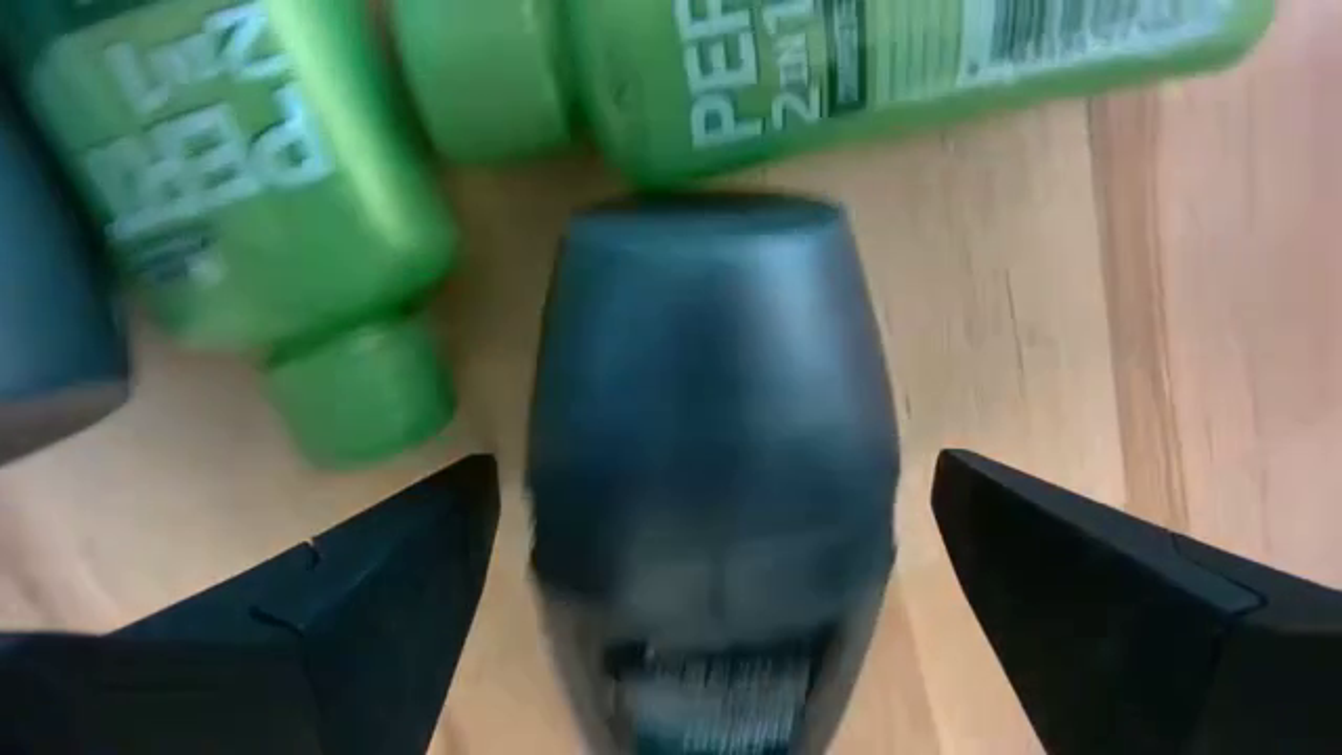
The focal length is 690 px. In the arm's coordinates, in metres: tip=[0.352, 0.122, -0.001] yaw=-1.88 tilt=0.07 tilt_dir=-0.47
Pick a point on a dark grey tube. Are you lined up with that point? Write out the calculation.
Dark grey tube: at (713, 420)
Going straight down, the gripper lands at: (736, 494)
Gap right in the image ≈ -0.005 m
Gap up in the image ≈ 0.023 m
Image right, in the arm's axes = (cos(yaw), sin(yaw)) = (cos(-1.88), sin(-1.88)) = (-0.304, -0.953)
Image up, in the arm's axes = (-sin(yaw), cos(yaw)) = (0.953, -0.304)
Move = gap right * image right + gap up * image up = -0.005 * (-0.304, -0.953) + 0.023 * (0.953, -0.304) = (0.023, -0.002) m
New position = tip + move = (0.352, 0.122) + (0.023, -0.002) = (0.375, 0.120) m
Distance to move = sqrt(0.023^2 + (-0.002)^2) = 0.023 m
Lined up (within 0.02 m)? 0.023 >= 0.02, so no
